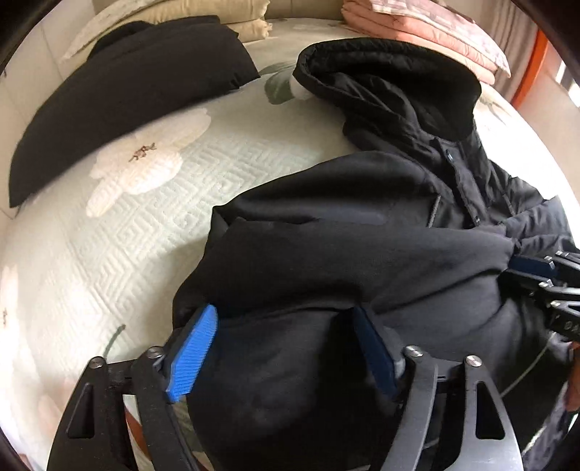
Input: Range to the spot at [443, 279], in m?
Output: 0.106 meters from the camera.
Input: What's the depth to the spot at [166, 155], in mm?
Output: That's 210 millimeters.
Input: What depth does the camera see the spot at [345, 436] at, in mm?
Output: Depth: 80 millimeters.
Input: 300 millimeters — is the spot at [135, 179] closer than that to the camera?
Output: yes
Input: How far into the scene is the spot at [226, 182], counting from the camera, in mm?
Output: Looks like 189 millimeters.
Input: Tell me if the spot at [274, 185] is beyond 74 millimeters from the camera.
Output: yes
